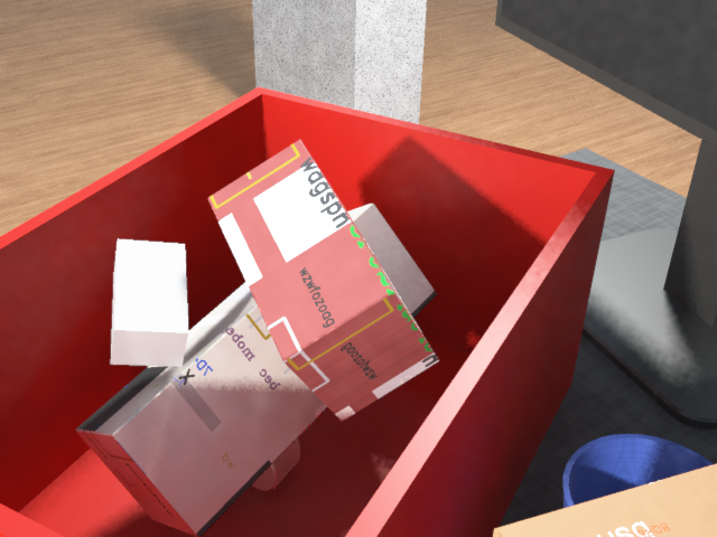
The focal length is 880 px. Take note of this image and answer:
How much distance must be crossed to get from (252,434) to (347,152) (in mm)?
231

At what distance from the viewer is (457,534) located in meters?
0.421

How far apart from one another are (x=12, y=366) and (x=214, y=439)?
122mm

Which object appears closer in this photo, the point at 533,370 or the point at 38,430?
the point at 533,370

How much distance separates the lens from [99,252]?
517 millimetres

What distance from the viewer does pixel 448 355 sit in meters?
0.649

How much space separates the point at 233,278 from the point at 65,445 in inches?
7.14

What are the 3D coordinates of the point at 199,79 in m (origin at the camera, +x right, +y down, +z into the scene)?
(-0.513, -0.611, 2.846)

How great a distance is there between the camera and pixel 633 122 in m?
2.634

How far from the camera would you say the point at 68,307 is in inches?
19.95

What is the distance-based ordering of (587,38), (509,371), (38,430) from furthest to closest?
(587,38) → (38,430) → (509,371)

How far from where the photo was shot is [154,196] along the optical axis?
1.800 ft

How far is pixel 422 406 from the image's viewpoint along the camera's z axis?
1.974 ft

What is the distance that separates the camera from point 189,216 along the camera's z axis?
1.934 ft

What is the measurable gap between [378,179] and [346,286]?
0.714ft

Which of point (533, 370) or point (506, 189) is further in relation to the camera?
point (506, 189)

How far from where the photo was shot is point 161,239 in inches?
22.39

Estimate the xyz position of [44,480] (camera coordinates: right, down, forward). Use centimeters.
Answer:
(-18.9, 12.8, 53.0)

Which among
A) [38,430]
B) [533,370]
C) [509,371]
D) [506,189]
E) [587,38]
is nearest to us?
[509,371]

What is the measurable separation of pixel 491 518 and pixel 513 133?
2.159m

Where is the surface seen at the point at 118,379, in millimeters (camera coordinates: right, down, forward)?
(-155, 72, 569)

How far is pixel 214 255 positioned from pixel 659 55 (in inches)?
14.08

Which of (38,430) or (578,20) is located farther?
(578,20)
